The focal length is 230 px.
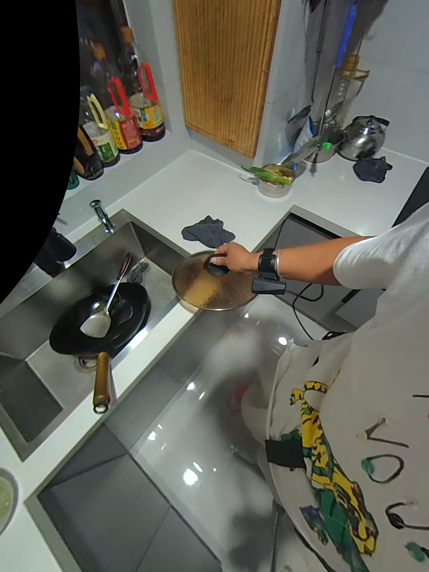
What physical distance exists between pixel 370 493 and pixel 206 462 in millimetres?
1273

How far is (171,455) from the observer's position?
1168 millimetres

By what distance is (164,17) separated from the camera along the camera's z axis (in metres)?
0.651

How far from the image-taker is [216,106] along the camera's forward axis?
0.782 m

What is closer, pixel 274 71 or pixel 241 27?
pixel 241 27

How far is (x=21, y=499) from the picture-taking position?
1.528 ft

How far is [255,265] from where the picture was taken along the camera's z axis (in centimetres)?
49.1

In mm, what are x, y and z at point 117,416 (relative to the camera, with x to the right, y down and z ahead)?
(-492, 659, 1152)

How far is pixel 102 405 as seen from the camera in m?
0.481

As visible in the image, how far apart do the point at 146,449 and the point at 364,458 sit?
1.295 metres

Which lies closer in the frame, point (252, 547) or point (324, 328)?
point (252, 547)

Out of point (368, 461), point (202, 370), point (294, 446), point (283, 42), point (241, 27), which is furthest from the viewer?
point (202, 370)

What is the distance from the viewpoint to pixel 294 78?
0.760m

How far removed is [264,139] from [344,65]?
429mm

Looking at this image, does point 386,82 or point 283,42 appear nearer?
point 283,42

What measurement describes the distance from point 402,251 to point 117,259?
936 mm

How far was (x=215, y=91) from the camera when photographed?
0.745 meters

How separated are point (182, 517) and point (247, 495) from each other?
32.6 centimetres

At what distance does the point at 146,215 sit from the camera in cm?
95.3

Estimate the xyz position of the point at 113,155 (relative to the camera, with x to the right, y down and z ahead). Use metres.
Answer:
(-0.351, -0.454, 0.789)

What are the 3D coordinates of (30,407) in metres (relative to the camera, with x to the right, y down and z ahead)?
(-0.511, 0.337, 0.631)

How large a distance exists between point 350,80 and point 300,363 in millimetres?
1160

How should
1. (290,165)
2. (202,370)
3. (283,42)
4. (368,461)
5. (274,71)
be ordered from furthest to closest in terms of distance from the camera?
(202,370) → (290,165) → (274,71) → (283,42) → (368,461)
